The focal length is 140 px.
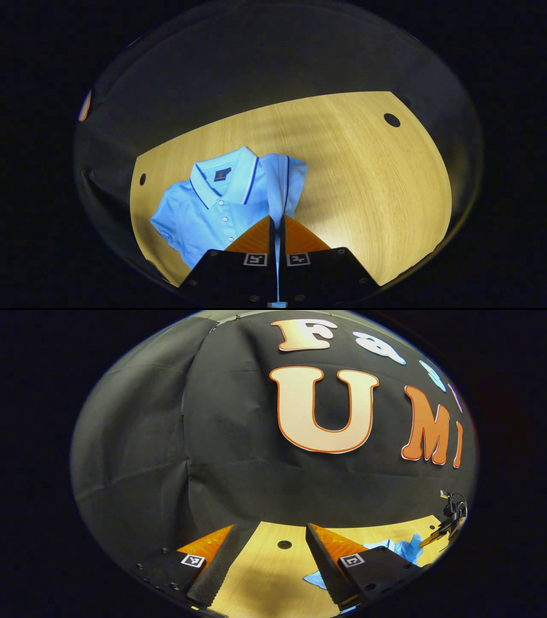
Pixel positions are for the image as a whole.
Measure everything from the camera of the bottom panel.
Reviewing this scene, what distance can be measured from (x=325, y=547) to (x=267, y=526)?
0.526 meters

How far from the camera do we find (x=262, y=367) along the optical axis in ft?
1.131

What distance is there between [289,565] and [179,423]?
631mm

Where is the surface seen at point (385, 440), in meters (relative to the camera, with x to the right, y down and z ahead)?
(0.344, -0.094, 0.309)

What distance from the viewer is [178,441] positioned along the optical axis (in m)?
0.354

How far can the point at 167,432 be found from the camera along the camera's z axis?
312 mm

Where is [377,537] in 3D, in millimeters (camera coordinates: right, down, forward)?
(425, 325, 368)

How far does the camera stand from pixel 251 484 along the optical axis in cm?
49.0

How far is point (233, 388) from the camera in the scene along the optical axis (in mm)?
365

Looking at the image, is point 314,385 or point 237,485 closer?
point 314,385

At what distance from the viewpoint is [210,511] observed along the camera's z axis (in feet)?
1.526

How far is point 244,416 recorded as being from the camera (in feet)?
1.330

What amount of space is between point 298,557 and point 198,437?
564 millimetres

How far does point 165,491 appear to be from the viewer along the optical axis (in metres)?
0.319

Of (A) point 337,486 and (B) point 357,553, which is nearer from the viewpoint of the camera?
(B) point 357,553

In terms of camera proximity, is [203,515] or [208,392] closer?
[208,392]

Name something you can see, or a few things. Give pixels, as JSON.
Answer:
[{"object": "table", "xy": [265, 584]}]

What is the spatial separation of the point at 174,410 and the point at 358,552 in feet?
1.752
